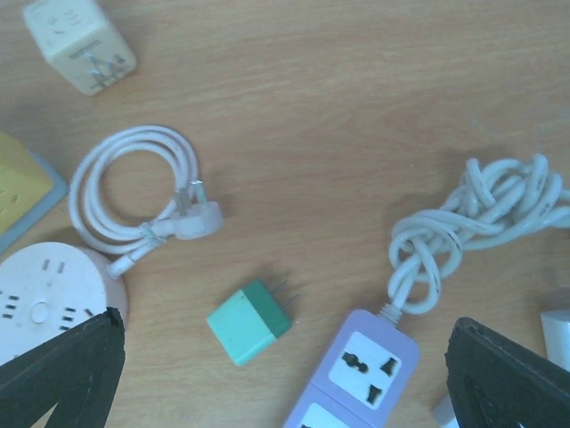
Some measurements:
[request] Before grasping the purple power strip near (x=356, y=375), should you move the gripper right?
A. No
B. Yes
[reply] B. Yes
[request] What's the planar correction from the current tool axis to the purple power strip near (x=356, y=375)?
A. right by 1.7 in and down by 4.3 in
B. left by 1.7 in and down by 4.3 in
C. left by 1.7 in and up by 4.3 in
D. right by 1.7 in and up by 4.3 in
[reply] A. right by 1.7 in and down by 4.3 in
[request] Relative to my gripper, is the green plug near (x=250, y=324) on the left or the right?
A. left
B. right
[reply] A. left
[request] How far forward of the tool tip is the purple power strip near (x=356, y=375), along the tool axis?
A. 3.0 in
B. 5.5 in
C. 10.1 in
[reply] A. 3.0 in
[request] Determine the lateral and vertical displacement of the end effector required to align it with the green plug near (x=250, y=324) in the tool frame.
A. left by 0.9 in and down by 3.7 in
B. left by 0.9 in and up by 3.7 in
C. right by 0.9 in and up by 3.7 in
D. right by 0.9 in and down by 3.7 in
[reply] A. left by 0.9 in and down by 3.7 in
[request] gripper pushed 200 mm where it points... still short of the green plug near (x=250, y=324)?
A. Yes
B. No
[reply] B. No
